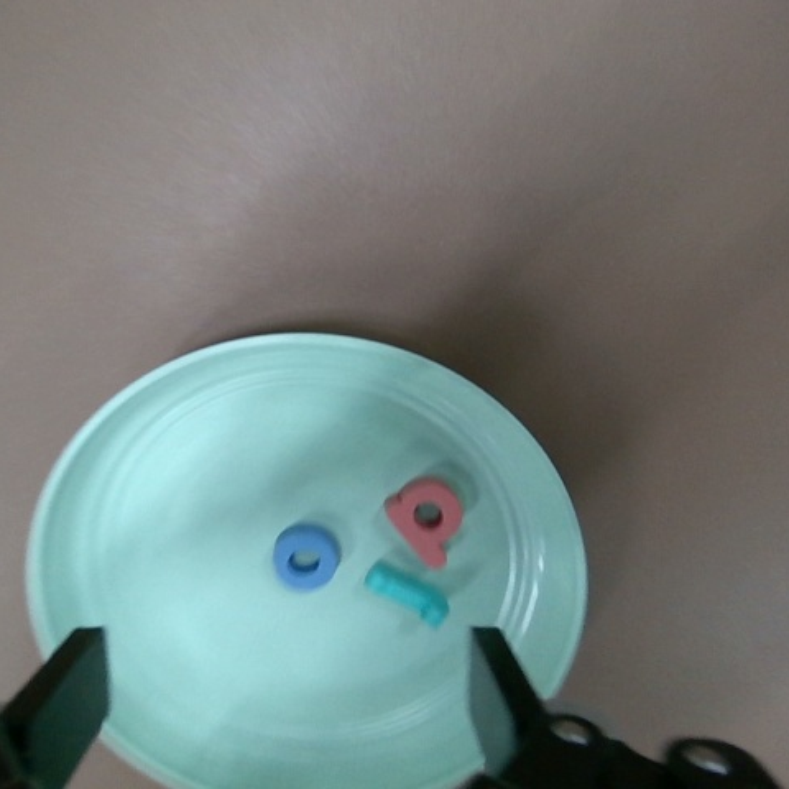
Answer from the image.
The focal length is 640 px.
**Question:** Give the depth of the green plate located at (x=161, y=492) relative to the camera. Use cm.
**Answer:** 23.6

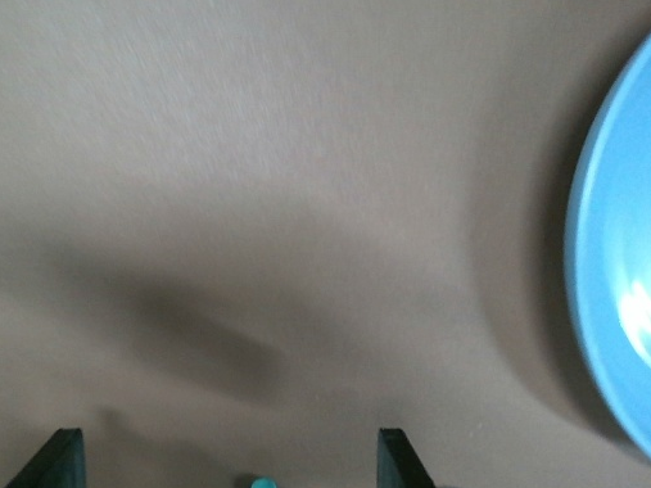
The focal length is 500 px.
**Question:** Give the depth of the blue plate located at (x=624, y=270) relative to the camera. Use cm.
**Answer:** 17.4

